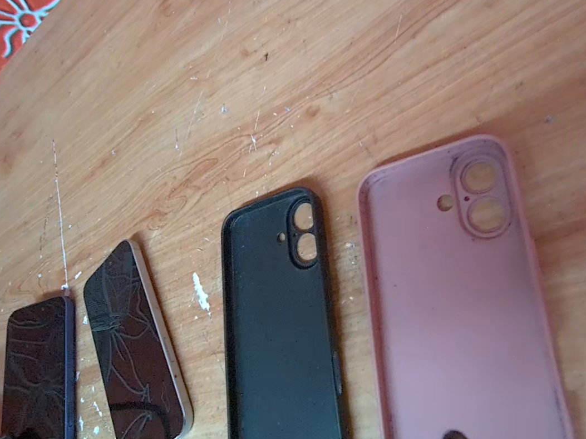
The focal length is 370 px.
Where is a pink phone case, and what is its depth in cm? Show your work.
Position in the image: (466, 363)
Edge pixels: (376, 364), (549, 328)
Span in pixels = √((549 − 376)² + (364 − 328)²) = 177 px
Real span ≈ 7.5 cm
Distance from the camera = focal length × real span ÷ span in pixels = 370 × 7.5 ÷ 177 = 15.7 cm
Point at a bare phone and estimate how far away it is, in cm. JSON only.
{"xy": [151, 409], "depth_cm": 25.2}
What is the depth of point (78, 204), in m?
0.365
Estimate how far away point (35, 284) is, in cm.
38.0
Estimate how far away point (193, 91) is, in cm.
30.0
